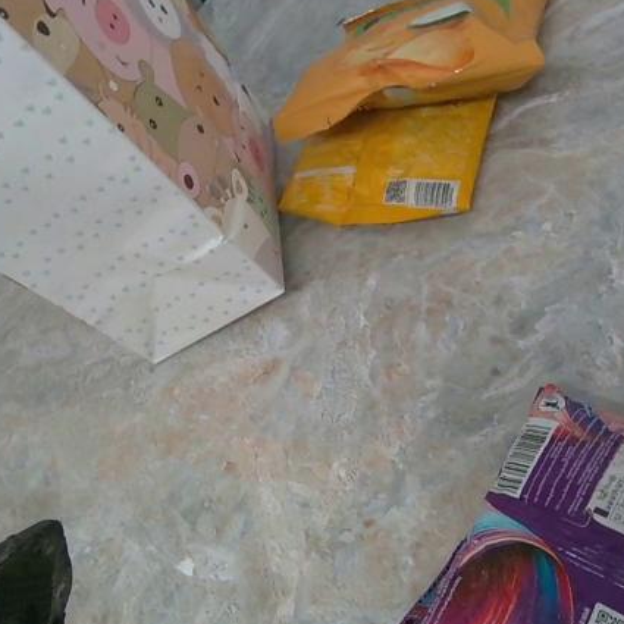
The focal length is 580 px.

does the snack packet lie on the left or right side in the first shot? right
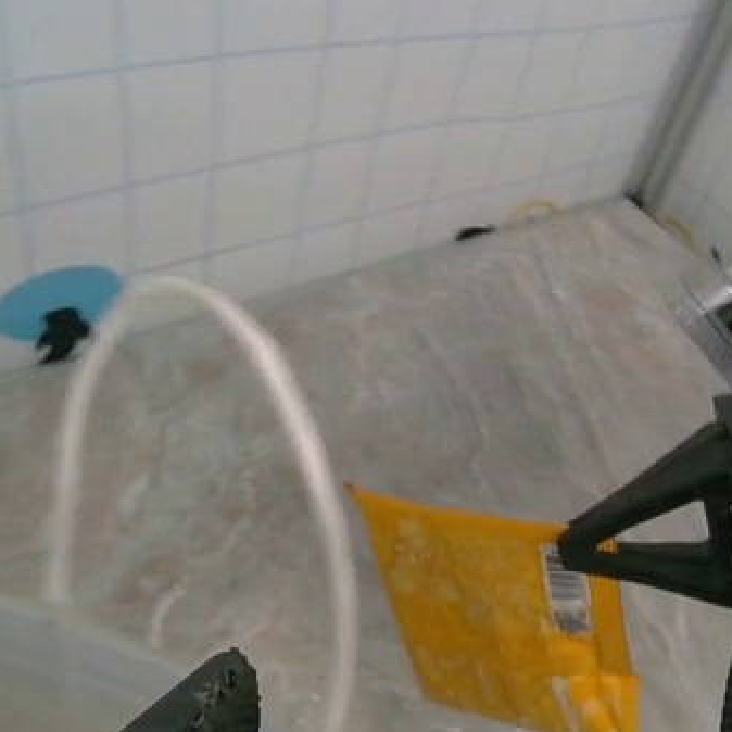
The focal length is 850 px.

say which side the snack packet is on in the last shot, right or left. right
